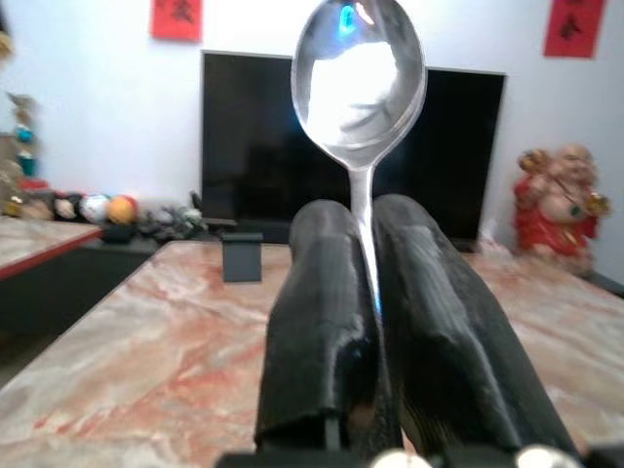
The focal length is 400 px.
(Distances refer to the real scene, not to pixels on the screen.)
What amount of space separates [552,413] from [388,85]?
0.087 m

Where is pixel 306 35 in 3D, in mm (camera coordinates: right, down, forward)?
(-1, -58, 115)

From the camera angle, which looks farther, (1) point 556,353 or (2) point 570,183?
(2) point 570,183

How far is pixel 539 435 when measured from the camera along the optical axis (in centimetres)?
6.1

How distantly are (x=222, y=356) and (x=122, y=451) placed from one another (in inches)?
6.05

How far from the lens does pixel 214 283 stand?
0.676 m

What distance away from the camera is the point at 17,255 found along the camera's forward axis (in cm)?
75.2

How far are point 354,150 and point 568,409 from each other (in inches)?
16.88

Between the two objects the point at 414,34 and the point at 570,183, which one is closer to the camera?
the point at 414,34

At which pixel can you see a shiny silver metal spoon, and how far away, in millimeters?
[360, 82], 112 millimeters

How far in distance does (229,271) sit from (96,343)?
253 mm

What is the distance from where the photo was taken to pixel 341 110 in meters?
0.113

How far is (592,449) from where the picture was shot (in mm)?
62

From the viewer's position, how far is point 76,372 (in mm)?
409

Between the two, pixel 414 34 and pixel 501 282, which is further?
pixel 501 282

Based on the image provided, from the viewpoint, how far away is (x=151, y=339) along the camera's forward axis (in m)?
0.482

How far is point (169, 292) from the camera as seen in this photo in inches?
24.72

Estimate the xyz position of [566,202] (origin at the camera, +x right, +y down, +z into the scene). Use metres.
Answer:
(0.939, -0.111, 1.421)
